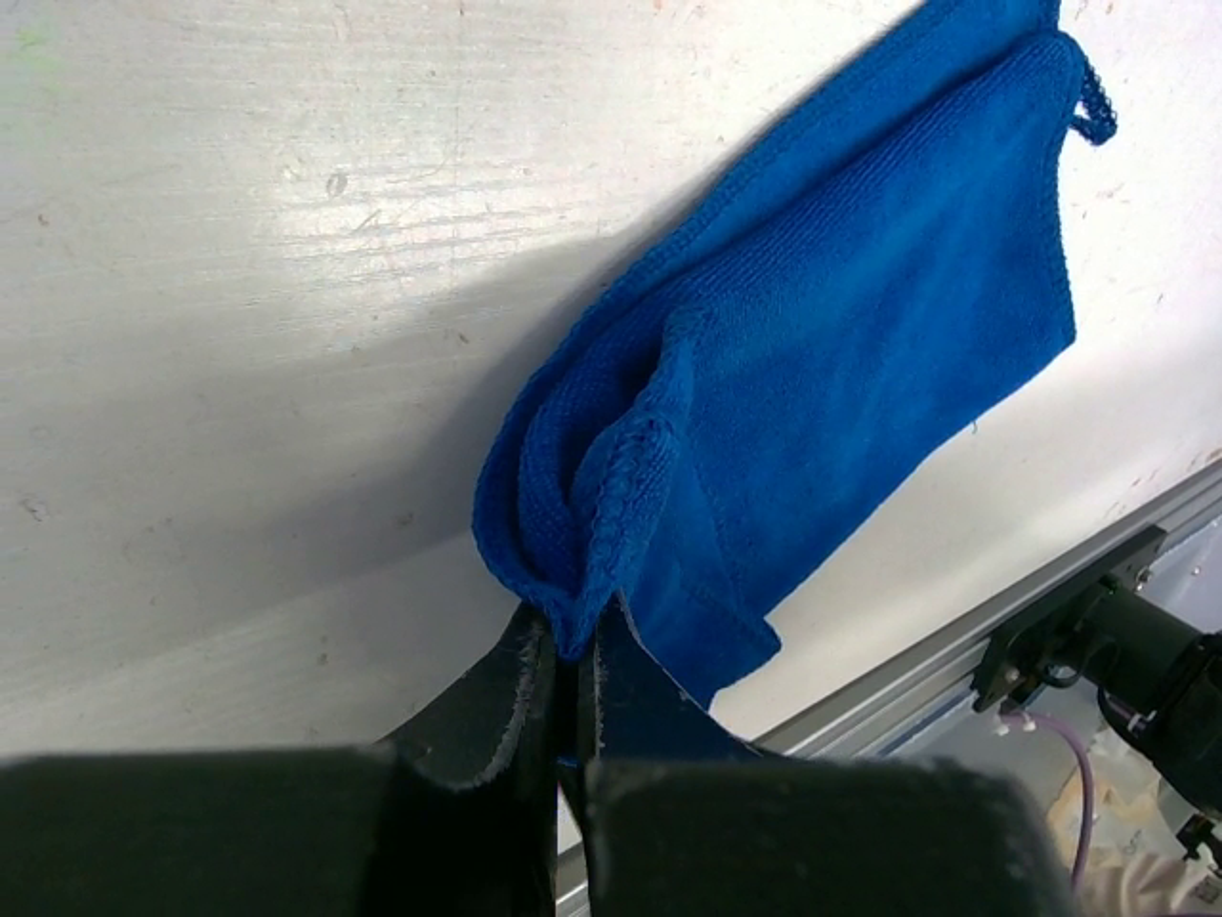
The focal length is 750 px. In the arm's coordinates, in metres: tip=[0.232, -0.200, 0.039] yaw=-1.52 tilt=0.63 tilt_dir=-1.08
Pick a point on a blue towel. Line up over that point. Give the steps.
Blue towel: at (863, 287)
Going straight down, the gripper lands at: (513, 509)
Gap right in the picture ≈ 0.097 m
Gap up in the picture ≈ 0.036 m
Picture right, in the arm's axes = (cos(yaw), sin(yaw)) = (cos(-1.52), sin(-1.52)) = (0.051, -0.999)
Picture up, in the arm's axes = (-sin(yaw), cos(yaw)) = (0.999, 0.051)
Move = gap right × picture right + gap up × picture up = 0.097 × (0.051, -0.999) + 0.036 × (0.999, 0.051) = (0.041, -0.095) m
New position = tip + move = (0.232, -0.200) + (0.041, -0.095) = (0.273, -0.295) m
Distance to move = √(0.041² + (-0.095)²) = 0.103 m
Lined up to begin with (within 0.02 m)? 0.103 ≥ 0.02, so no
